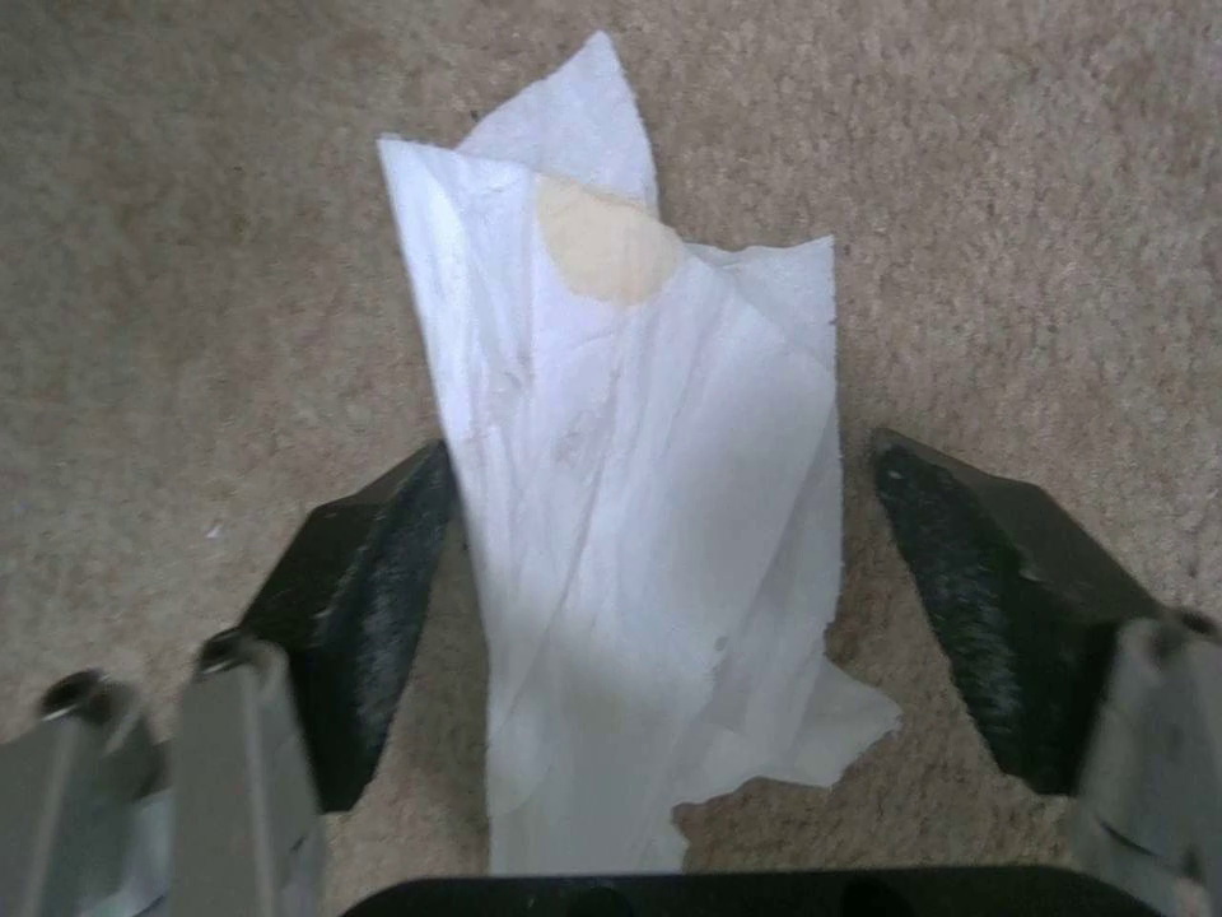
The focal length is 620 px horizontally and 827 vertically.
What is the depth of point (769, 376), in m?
0.127
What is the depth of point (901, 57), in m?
0.131
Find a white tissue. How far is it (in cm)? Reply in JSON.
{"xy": [649, 511], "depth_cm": 12.6}
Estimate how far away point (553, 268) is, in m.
0.129
